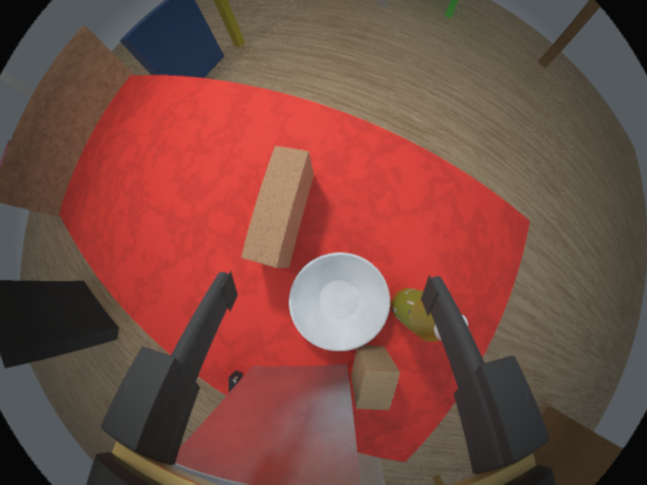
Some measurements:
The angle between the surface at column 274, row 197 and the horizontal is 0 deg.
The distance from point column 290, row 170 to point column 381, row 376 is 26.2 centimetres.
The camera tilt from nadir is 6 deg.
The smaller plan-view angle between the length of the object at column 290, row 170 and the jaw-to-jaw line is 77 deg.
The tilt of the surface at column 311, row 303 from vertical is 53 deg.
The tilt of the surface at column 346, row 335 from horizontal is 40 deg.
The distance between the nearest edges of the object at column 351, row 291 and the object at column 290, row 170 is 2.0 centimetres.
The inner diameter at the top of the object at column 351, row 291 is 12.6 centimetres.
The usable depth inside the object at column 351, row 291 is 3.0 centimetres.
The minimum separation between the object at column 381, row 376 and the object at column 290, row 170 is 15.2 centimetres.
